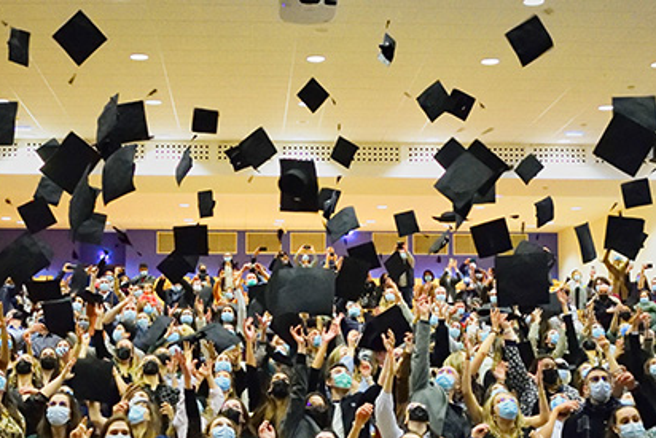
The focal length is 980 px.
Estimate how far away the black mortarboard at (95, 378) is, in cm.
559.8
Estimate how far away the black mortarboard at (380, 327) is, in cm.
616.8
